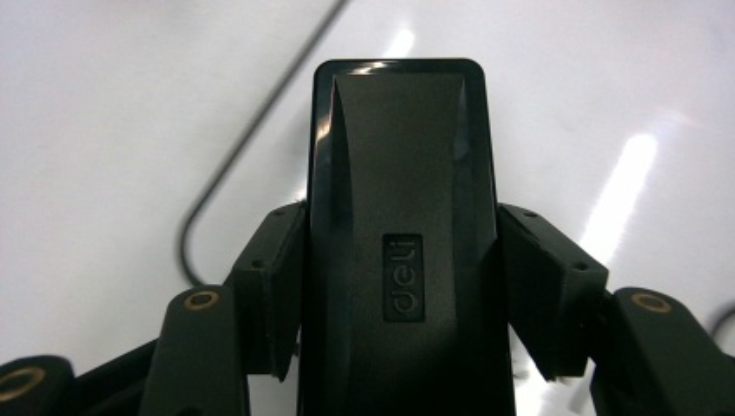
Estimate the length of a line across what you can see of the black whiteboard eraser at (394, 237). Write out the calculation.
Actual span ~ 4.2 cm
Opposite edges: (307, 237), (496, 237)
Span in pixels = 496 - 307 = 189 px
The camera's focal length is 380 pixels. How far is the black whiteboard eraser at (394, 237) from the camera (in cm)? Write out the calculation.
Depth = focal length * actual span / span in pixels = 380 * 4.2 / 189 = 8.4 cm
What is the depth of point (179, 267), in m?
0.13
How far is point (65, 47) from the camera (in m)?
0.16
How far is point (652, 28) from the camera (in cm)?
14.1
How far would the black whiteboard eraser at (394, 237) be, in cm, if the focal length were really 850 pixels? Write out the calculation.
Depth = focal length * actual span / span in pixels = 850 * 4.2 / 189 = 18.9 cm
